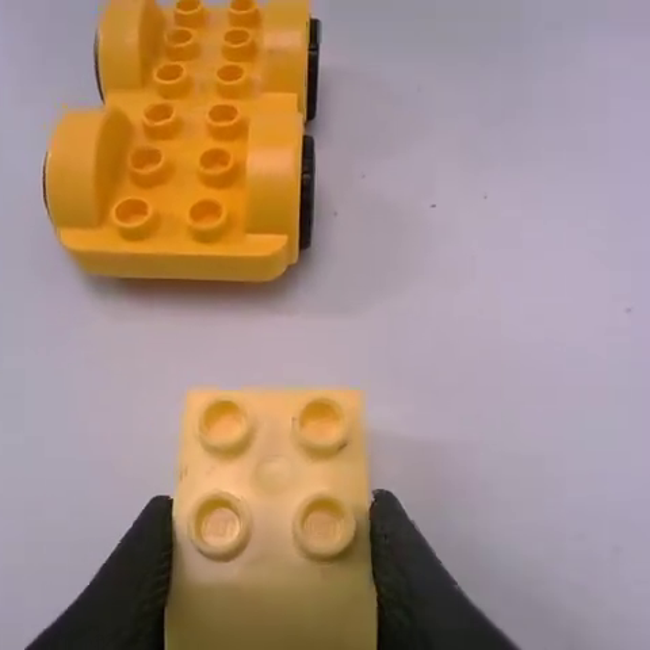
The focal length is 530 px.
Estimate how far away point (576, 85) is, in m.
0.164
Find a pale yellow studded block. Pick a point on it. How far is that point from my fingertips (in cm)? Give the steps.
Where the fingertips would meet: at (268, 526), depth ~ 9.5 cm
Pale yellow studded block: at (272, 494), depth ~ 8.5 cm
Forward = object depth - fingertip depth = 8.5 - 9.5 = -1.0 cm
Right of the fingertips ~ 0.1 cm
Down from the fingertips ~ -0.9 cm
Straight-line distance = sqrt(forward**2 + right**2 + down**2) = sqrt((-1.0)**2 + 0.1**2 + (-0.9)**2) = 1.3 cm
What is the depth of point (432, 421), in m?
0.113
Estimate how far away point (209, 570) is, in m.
0.080
